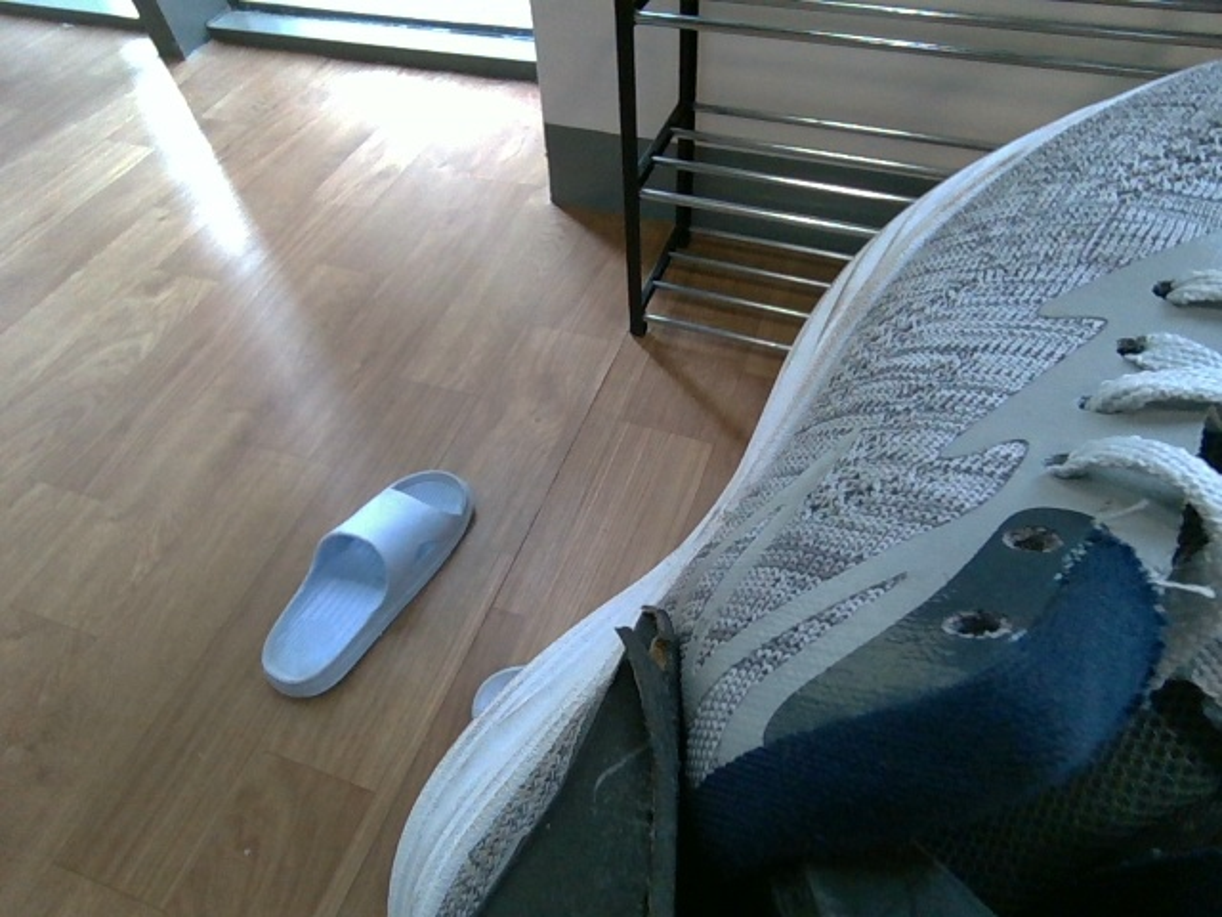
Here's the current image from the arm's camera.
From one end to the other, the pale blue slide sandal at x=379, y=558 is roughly 9.6 inches.
